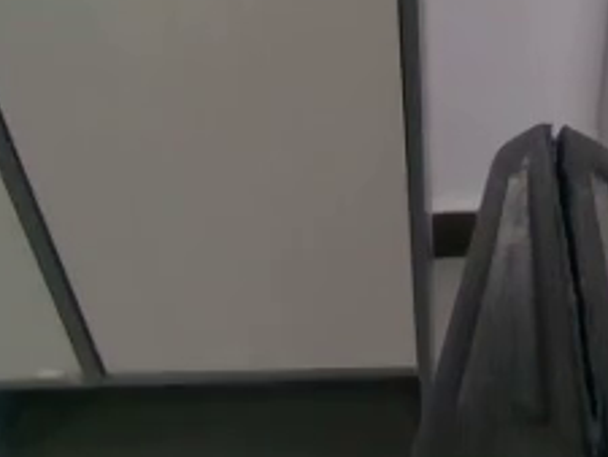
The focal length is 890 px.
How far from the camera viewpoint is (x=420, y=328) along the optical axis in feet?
2.023

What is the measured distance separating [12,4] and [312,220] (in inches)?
7.67

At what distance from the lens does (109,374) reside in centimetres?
66.5

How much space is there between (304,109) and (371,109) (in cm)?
3.6

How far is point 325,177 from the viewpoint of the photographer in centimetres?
52.2

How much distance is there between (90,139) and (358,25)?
6.58 inches

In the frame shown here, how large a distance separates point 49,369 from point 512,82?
16.90 inches

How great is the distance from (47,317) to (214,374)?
11.5 centimetres

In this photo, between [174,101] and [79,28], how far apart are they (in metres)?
0.058

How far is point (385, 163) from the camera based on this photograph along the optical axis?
0.510 meters

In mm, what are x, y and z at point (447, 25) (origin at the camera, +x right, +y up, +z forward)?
(119, 170, 738)

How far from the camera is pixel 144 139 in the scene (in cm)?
51.8

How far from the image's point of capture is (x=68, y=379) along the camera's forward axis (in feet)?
2.202

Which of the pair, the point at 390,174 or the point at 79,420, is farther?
the point at 79,420

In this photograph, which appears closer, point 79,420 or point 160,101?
point 160,101

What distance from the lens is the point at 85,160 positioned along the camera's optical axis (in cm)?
53.3

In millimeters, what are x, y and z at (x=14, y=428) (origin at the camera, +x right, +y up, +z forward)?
(-223, -158, 774)

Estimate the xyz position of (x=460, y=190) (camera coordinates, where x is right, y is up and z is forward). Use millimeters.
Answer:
(151, 37, 854)

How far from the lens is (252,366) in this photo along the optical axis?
64.4cm

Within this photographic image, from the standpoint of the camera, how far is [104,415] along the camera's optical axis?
768 millimetres
